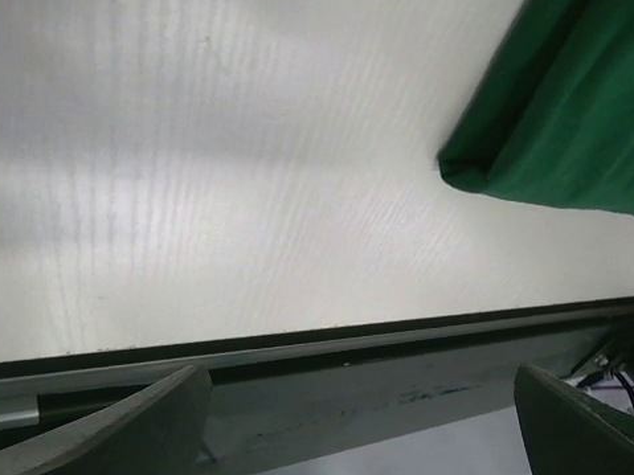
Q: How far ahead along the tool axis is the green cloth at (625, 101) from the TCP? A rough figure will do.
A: 105 millimeters.
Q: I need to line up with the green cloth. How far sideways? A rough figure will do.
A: 100 millimeters right.
